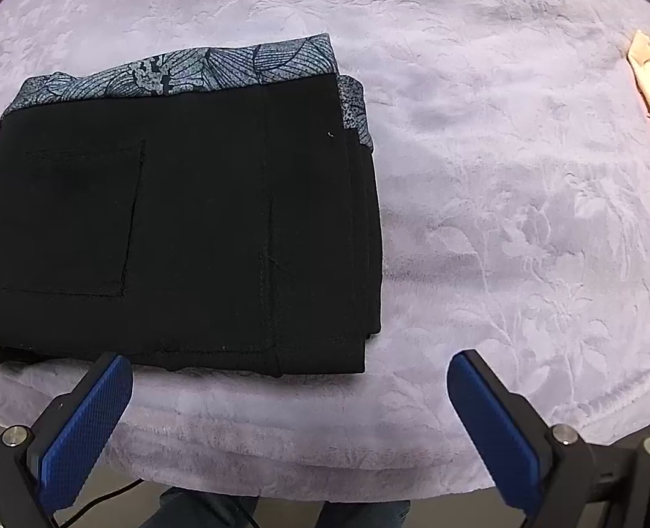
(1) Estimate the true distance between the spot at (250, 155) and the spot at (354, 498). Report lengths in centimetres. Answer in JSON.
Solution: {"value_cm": 24.9}
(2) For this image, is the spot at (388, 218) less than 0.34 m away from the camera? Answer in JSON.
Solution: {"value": true}
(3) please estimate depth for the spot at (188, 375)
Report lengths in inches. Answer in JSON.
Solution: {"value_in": 9.1}
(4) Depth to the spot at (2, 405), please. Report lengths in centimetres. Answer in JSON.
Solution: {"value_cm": 20.0}
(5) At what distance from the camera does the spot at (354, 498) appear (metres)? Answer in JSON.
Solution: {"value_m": 0.239}
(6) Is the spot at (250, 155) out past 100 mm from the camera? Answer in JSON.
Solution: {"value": true}
